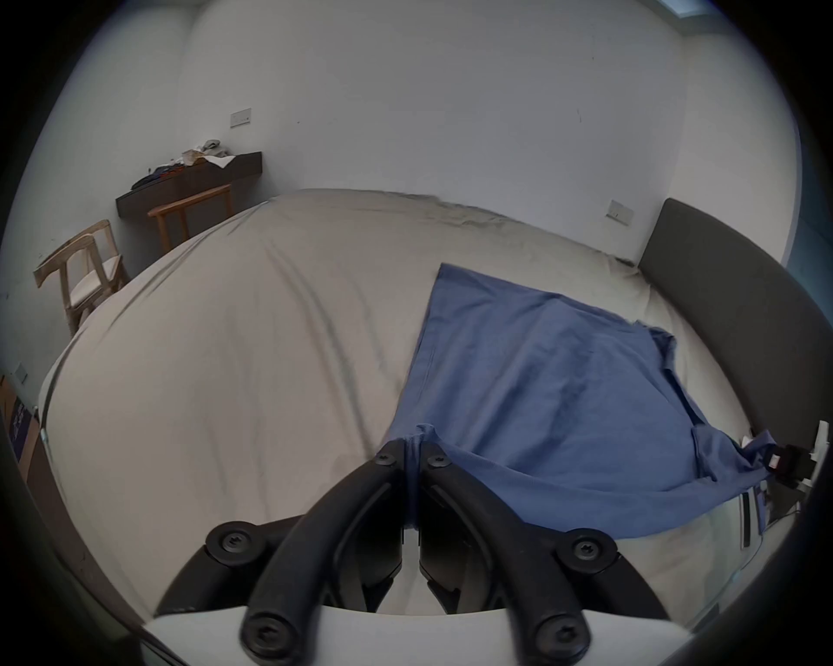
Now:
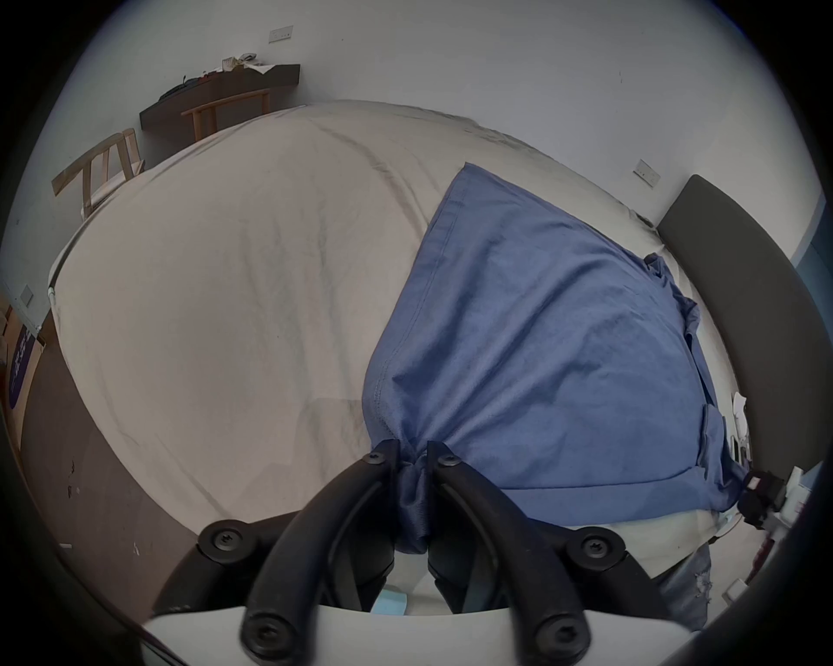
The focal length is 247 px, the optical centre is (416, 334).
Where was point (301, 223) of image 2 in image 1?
[238, 461]
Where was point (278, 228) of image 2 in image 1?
[219, 467]
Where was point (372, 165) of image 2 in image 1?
[309, 333]
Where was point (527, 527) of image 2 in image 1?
on the gripper
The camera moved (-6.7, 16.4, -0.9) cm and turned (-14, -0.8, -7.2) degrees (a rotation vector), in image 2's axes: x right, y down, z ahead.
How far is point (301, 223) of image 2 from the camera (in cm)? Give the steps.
In image 1: (238, 461)
Lens distortion: too large to triangulate
Depth: about 21.2 cm
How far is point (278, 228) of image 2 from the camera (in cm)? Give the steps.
In image 1: (219, 467)
Lens distortion: too large to triangulate
Depth: about 20.3 cm
